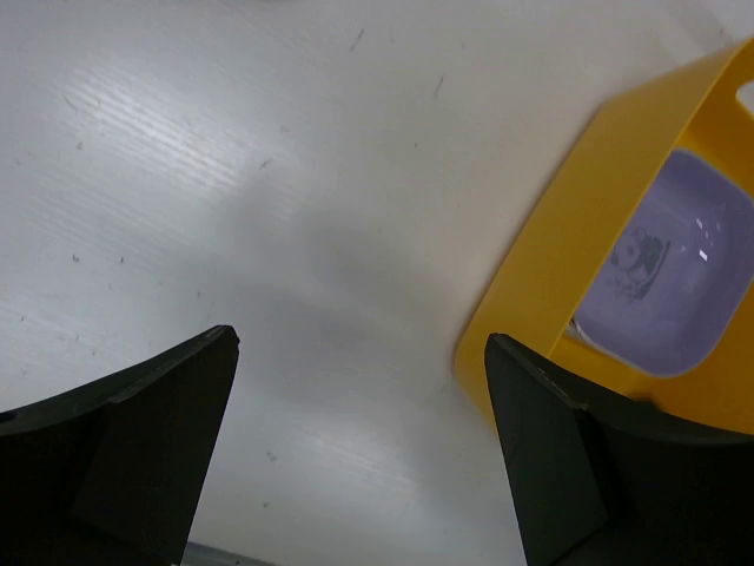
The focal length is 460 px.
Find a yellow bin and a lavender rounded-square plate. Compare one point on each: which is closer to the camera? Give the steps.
Yellow bin: pixel (689, 109), depth ≈ 24.8 cm
Lavender rounded-square plate: pixel (657, 307), depth ≈ 35.7 cm
Compare the depths: 24.8 < 35.7
Answer: yellow bin
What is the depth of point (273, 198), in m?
0.309
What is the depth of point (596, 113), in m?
0.358
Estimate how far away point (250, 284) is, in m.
0.316
